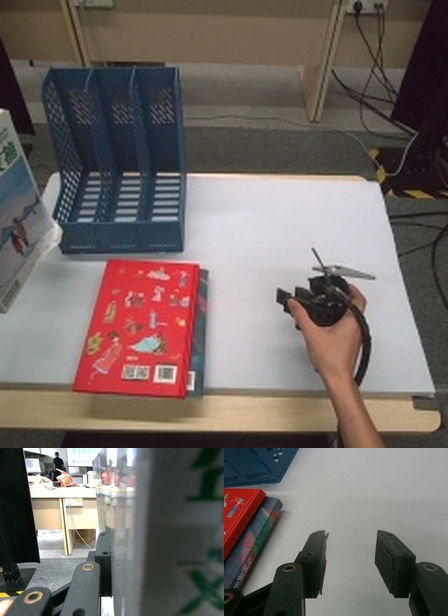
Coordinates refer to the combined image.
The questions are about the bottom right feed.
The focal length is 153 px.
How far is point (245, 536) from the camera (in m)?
0.200
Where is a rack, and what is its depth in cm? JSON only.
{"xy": [238, 464], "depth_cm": 27.6}
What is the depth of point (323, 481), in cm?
25.0
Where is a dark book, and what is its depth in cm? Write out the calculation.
Pixel: (255, 549)
Edge pixels: (234, 546), (254, 558)
Size in the image = √((254 - 234)² + (558 - 546)²) = 23 px
True size ≈ 3.0 cm
Distance = focal length · true size / size in the image = 153 · 3.0 / 23 = 20.0 cm
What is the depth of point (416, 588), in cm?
6.8
